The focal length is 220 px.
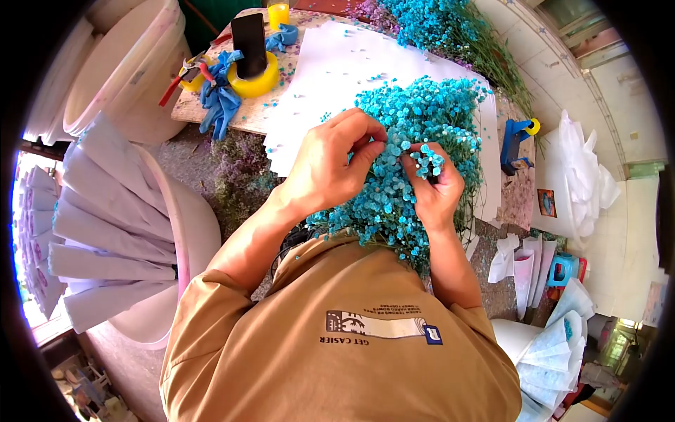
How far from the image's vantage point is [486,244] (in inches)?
50.96

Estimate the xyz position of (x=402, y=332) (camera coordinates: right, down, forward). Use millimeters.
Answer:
(64, 127, 214)

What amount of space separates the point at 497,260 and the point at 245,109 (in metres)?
1.676

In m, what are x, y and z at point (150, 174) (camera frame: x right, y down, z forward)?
(-0.635, -0.147, 0.479)

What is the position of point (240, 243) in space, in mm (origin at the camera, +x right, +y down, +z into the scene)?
(-137, 32, 259)

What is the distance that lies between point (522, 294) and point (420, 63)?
6.300 feet

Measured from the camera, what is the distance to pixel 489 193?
51.0cm

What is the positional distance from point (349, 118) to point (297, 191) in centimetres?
9.0

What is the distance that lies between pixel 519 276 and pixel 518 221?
116.7cm

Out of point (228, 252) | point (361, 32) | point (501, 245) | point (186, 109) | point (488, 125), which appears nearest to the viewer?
point (228, 252)

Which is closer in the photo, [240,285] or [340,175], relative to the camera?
[340,175]

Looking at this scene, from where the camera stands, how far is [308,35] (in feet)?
1.417

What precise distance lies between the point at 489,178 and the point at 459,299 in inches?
14.86

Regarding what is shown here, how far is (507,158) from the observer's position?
0.525 meters

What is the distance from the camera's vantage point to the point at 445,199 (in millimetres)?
256

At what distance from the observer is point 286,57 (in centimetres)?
44.3

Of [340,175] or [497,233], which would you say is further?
[497,233]

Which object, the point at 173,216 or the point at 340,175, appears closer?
the point at 340,175

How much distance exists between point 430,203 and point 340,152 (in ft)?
0.454

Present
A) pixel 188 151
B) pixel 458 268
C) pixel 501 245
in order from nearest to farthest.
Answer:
1. pixel 458 268
2. pixel 188 151
3. pixel 501 245

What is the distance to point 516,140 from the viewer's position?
0.536 metres

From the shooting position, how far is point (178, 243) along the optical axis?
0.444 m

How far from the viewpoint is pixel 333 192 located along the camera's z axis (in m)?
0.212
